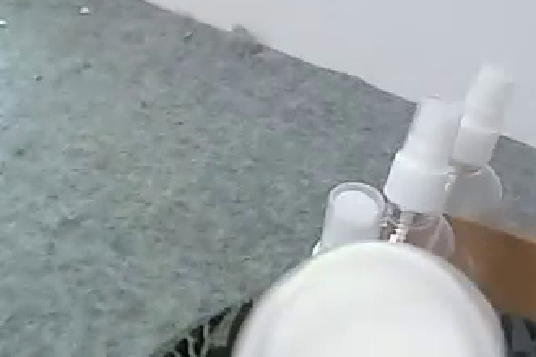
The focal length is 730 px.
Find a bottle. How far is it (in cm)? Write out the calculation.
Pixel: (418, 177)
Edges: (387, 175), (447, 178)
Span in the image = sqrt((447 - 387)**2 + (178 - 175)**2) = 60 px
True span ~ 2.2 cm
Depth = focal length * true span / span in the image = 730 * 2.2 / 60 = 26.8 cm
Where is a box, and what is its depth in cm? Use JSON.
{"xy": [530, 276], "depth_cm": 36.7}
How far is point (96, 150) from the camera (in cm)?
47.0
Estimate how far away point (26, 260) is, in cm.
38.9
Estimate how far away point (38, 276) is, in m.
0.38
